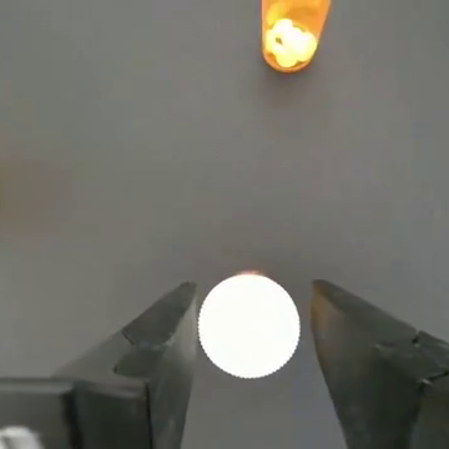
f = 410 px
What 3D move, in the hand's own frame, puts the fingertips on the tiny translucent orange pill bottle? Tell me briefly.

I'd say 0 centimetres to the left, 1 centimetre down and 0 centimetres back.

